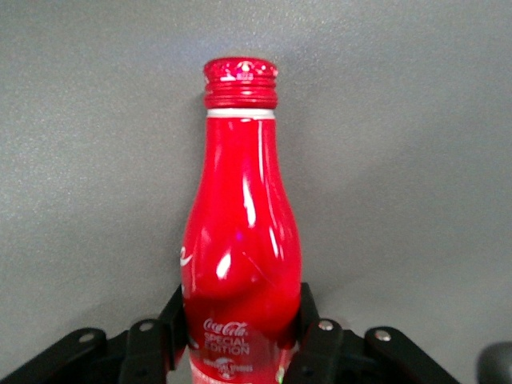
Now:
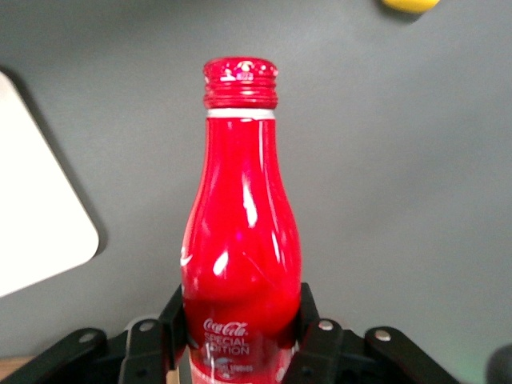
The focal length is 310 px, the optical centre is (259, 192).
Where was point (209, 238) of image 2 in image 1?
moved
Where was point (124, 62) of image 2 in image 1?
out of view
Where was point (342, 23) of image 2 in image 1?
out of view
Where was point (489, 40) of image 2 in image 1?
out of view
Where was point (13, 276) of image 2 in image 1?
out of view
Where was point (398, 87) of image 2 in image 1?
out of view
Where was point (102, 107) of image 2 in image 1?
out of view
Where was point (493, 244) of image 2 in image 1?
out of view
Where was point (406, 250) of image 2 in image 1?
out of view
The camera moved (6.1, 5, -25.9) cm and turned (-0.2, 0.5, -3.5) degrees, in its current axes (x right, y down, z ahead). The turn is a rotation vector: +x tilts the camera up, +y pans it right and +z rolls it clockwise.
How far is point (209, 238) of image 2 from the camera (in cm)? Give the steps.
Match in image 1: it moved, so can't triangulate
Depth ≈ 11.3 cm
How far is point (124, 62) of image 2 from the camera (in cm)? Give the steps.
Match in image 1: out of view, so can't triangulate
Depth ≈ 37.2 cm
